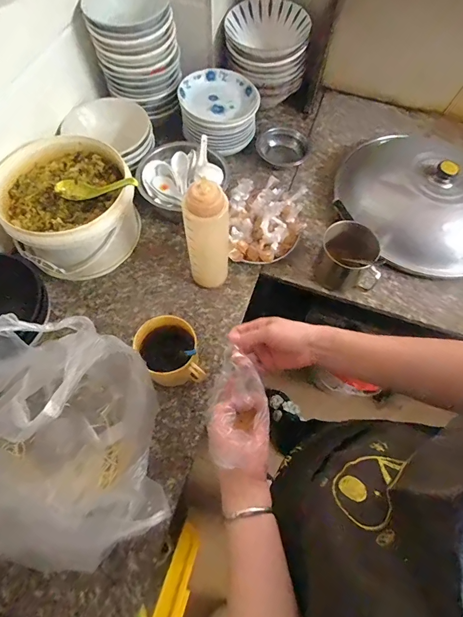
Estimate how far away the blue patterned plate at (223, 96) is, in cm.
80.4
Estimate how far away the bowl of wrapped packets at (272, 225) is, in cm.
71.1
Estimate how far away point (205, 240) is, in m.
0.58
